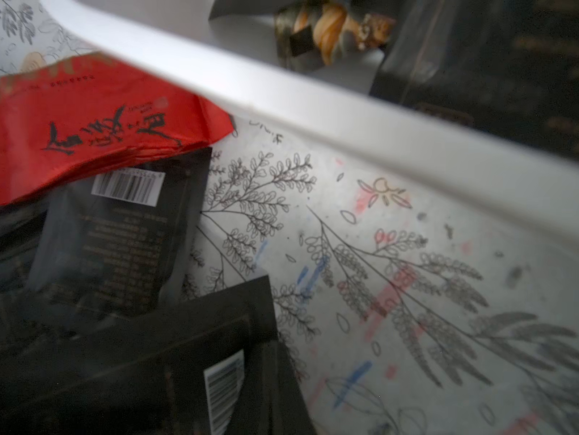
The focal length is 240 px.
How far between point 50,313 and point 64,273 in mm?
19

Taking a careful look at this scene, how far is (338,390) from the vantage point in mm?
92

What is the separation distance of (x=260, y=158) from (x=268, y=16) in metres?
0.05

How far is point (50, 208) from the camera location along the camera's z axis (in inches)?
4.42

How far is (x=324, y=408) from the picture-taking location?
9.3cm

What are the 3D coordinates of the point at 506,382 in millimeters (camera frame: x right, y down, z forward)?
(66, 47, 80)

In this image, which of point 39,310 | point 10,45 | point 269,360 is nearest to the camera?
point 269,360

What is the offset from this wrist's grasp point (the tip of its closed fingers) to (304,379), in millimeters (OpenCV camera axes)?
(13, 8, 0)

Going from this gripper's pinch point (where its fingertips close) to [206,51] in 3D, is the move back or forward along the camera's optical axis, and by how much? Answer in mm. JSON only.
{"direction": "back", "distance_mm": 59}

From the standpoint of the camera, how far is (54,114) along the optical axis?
0.309 ft

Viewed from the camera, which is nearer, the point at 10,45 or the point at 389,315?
the point at 389,315

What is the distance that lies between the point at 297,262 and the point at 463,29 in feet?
0.25

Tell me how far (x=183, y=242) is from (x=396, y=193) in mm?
90

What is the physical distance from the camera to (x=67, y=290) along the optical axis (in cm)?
10.6

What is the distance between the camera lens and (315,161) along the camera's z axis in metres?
0.10

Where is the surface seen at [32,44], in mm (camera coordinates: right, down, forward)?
(-177, -111, 151)

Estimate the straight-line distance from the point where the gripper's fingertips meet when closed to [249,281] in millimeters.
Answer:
28

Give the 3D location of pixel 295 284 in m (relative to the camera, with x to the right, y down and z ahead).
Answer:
(0.002, 0.025, 0.098)

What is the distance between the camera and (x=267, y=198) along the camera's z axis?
0.337 ft

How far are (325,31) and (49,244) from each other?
150mm

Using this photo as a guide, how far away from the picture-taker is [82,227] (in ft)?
0.35

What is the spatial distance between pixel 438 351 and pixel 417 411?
0.067 ft

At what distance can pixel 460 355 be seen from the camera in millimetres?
83

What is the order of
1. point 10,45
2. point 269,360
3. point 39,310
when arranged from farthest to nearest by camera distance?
1. point 10,45
2. point 39,310
3. point 269,360

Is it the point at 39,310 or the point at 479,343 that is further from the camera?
the point at 39,310

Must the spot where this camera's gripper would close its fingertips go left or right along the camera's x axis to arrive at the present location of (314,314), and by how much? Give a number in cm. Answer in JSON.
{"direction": "right", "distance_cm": 1.7}
